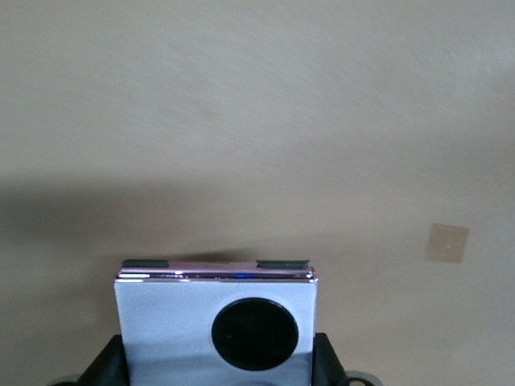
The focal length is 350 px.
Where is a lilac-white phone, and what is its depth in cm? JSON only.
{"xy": [214, 338], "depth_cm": 13.2}
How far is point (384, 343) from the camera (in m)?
0.23
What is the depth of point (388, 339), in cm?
22.6
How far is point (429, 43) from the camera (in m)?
0.20
